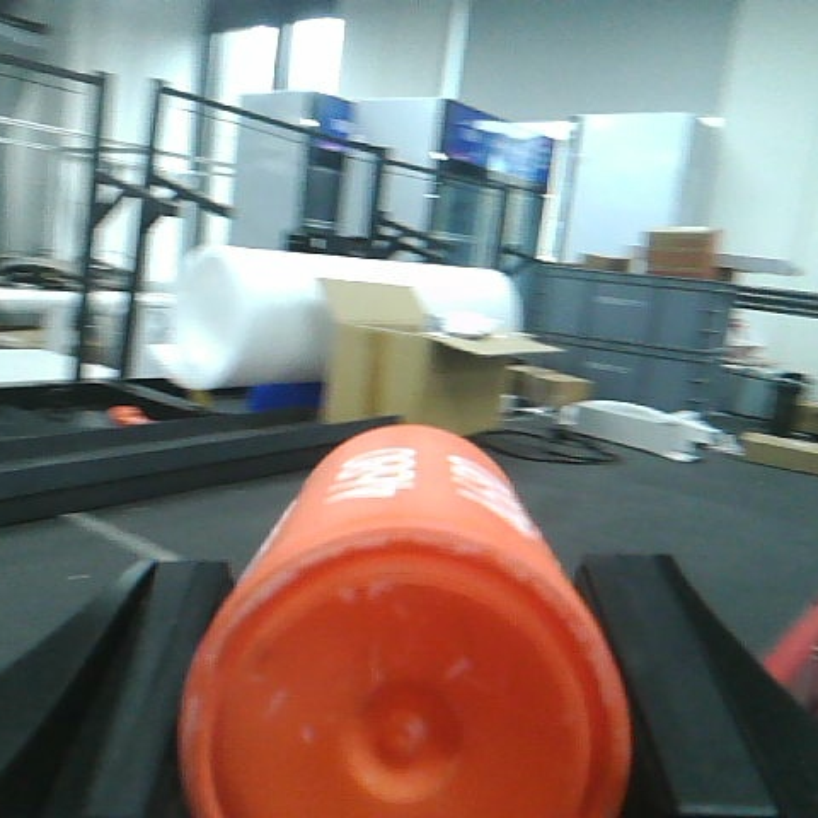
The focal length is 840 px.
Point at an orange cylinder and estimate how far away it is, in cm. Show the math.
Position in the image: (409, 631)
Edge pixels: (213, 621), (595, 621)
Size in the image = 595 - 213 = 382 px
Actual size: about 4.1 cm
Distance from the camera = focal length * actual size / size in the image = 840 * 4.1 / 382 = 9.0 cm
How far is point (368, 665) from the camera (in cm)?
9.0
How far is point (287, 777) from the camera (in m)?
0.089
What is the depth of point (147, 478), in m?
1.123
